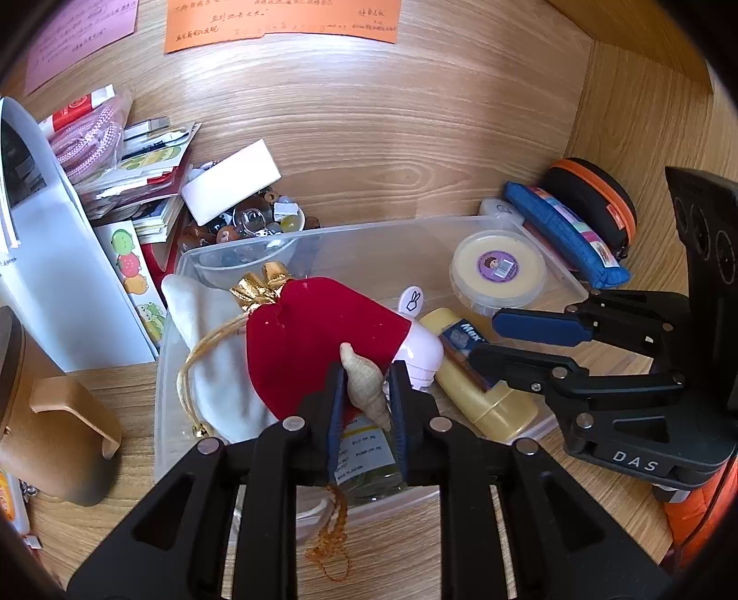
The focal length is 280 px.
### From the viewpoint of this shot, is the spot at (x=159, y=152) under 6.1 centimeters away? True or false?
false

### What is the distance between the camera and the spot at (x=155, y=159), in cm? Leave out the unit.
11.8

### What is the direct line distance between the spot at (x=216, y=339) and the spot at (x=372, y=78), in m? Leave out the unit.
0.254

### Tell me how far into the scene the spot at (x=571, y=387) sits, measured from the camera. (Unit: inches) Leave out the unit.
3.4

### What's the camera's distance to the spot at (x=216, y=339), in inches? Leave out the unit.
4.5

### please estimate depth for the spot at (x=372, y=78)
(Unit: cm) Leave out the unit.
20.8

